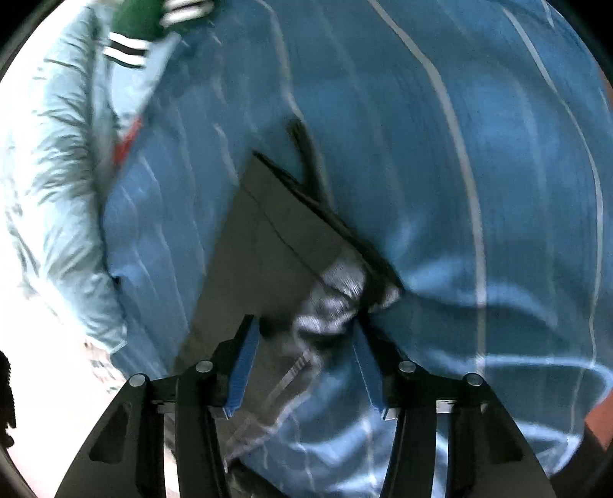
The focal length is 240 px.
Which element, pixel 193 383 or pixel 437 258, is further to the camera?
pixel 437 258

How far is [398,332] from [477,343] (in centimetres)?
4.1

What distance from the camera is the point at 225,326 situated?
0.149 metres

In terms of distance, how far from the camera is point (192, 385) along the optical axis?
0.205 feet

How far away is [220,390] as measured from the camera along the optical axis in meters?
0.065

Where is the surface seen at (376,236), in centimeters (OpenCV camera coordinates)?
(3.0, -0.9, 9.8)

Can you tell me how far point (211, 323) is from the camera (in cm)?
15.9

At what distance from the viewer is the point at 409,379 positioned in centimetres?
6.5

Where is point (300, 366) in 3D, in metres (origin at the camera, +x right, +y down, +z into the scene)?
(-0.003, 0.061, 0.123)

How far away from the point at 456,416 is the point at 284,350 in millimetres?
94

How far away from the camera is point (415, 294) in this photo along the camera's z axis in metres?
0.095

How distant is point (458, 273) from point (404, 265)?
0.079 ft

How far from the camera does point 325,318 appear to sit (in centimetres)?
10.7

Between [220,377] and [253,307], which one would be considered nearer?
[220,377]

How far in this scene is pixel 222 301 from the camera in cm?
14.9

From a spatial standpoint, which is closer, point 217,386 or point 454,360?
point 217,386

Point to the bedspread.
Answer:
(478, 161)

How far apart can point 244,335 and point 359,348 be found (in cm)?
5.0
